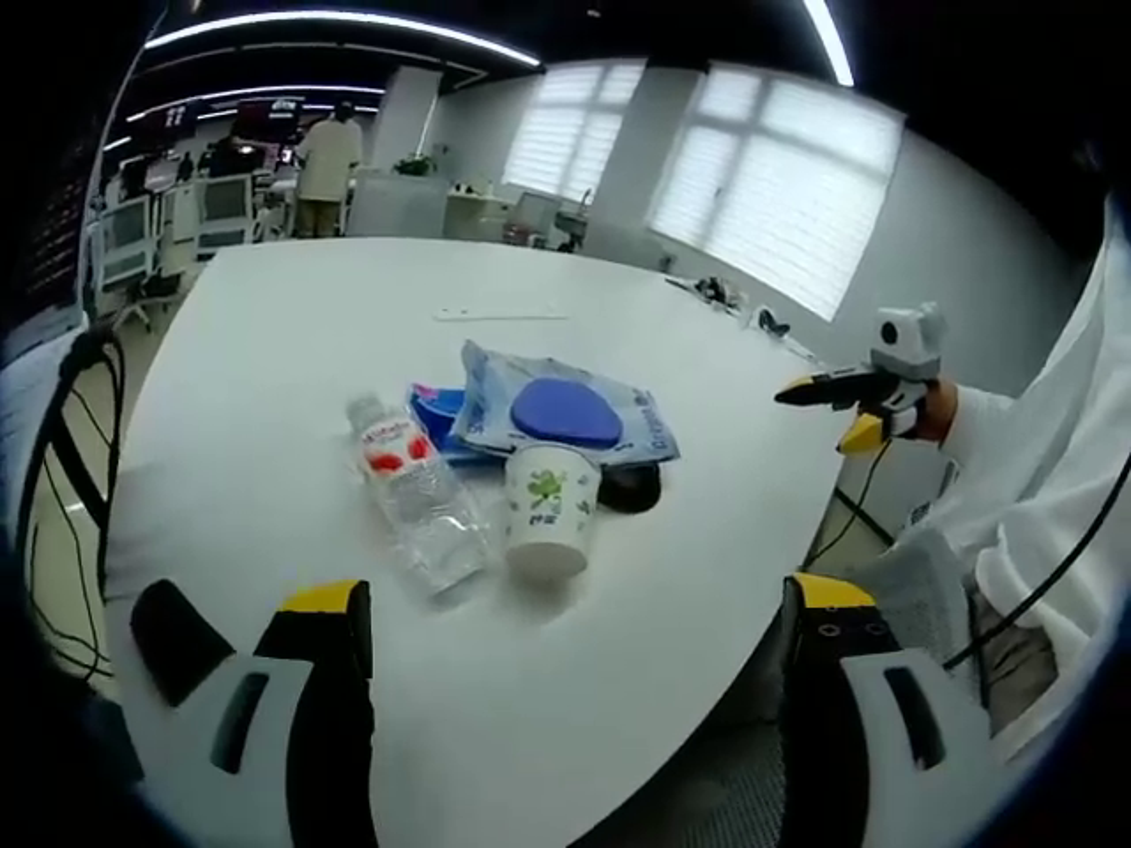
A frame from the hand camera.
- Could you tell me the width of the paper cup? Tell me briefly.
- Just about 0.059 m.
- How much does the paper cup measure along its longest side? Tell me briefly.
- Best guess, 0.095 m.
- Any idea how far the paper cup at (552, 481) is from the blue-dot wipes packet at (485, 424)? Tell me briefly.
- roughly 0.092 m
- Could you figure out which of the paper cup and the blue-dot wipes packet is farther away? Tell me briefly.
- The blue-dot wipes packet is further away.
